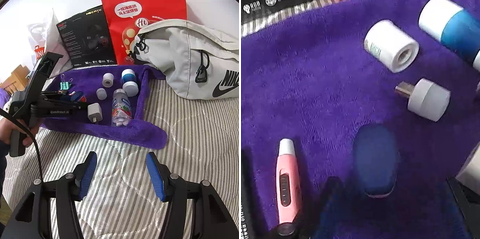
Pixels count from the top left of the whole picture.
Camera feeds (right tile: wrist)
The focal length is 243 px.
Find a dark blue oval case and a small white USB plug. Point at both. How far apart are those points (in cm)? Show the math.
Dark blue oval case: pixel (375, 165), depth ~ 11.2 cm
Small white USB plug: pixel (427, 99), depth ~ 15.0 cm
Gap in the image plane ~ 4.5 cm
Depth gap = 15.0 - 11.2 = 3.8 cm
Distance = sqrt(gap in the image plane**2 + depth gap**2) = sqrt(4.5**2 + 3.8**2) = 5.9 cm
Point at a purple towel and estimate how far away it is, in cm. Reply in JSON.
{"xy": [317, 84], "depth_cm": 17.6}
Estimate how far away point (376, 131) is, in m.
0.121
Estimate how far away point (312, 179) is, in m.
0.140
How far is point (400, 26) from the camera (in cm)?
20.2
